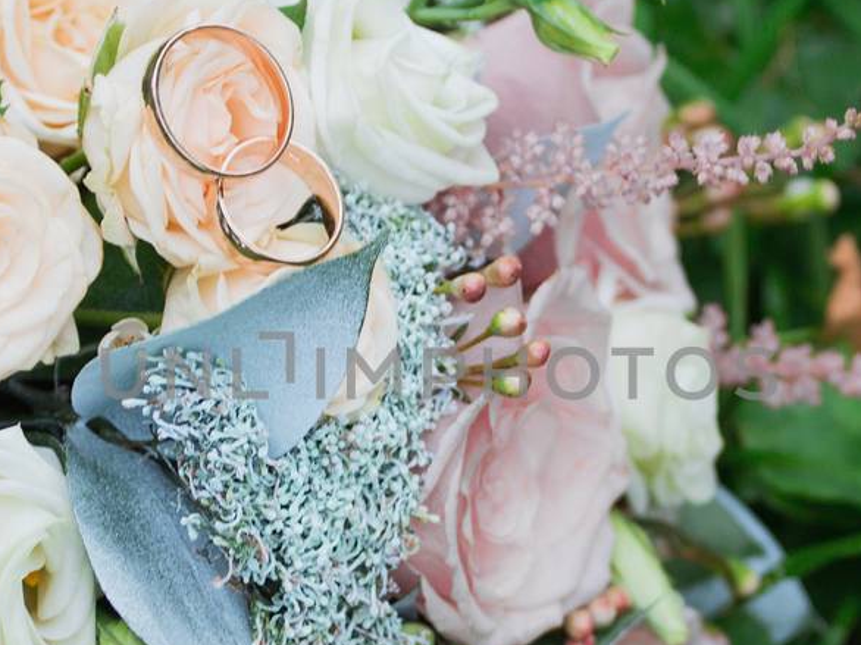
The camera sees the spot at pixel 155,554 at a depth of 13.7 inches.
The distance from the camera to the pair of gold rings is 13.7 inches.
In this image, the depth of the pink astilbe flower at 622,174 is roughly 14.5 inches.
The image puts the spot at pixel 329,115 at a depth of 14.1 inches.
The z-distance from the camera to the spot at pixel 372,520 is 13.9 inches.
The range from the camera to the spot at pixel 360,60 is 14.1 inches.
